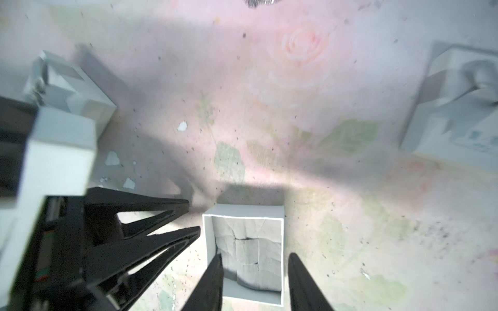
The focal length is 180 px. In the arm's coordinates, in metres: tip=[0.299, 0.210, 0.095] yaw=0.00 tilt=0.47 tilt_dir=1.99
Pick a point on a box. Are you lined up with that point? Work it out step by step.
Box: pixel (229, 211)
Going straight down, the gripper lands at: (266, 218)
Offset right in the image ≈ -0.037 m
Offset up in the image ≈ 0.002 m
Image right, in the arm's axes = (cos(yaw), sin(yaw)) = (cos(0.00), sin(0.00)) = (1.000, 0.000)
Image up, in the arm's axes = (-sin(yaw), cos(yaw)) = (0.000, 1.000)
Move = offset right * image right + offset up * image up = -0.037 * (1.000, 0.000) + 0.002 * (0.000, 1.000) = (-0.037, 0.002) m
Goal = tip + move = (0.299, 0.210) + (-0.037, 0.002) = (0.262, 0.212) m
Length of the move = sqrt((-0.037)^2 + 0.002^2) = 0.037 m
Lined up (within 0.02 m)? 0.037 >= 0.02, so no
